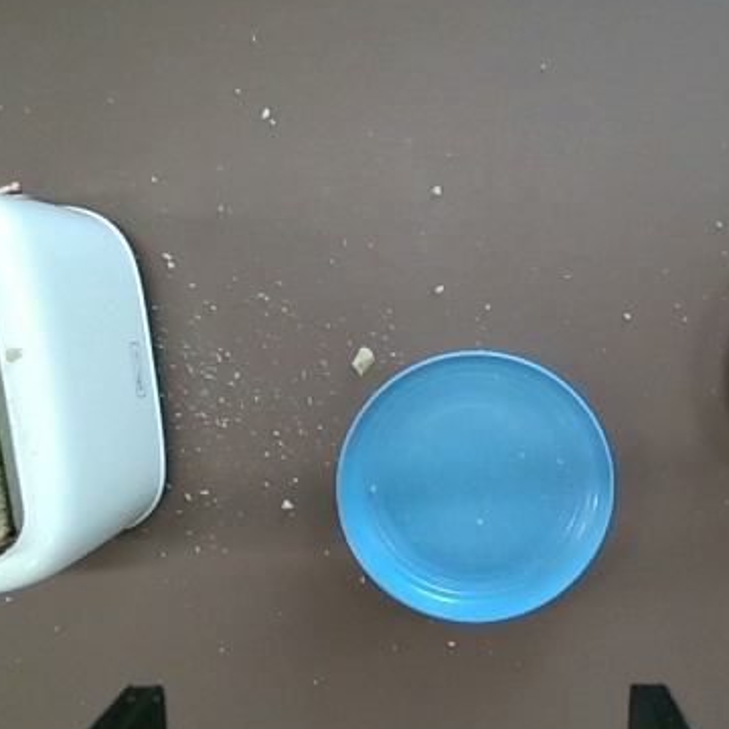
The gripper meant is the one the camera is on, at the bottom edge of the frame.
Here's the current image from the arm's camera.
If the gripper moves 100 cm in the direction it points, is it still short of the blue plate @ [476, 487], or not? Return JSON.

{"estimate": false}

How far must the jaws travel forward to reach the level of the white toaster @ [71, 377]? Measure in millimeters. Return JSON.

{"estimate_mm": 278}

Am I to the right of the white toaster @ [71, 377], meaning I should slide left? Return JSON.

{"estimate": true}

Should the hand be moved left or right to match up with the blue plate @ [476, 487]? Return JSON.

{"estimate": "right"}

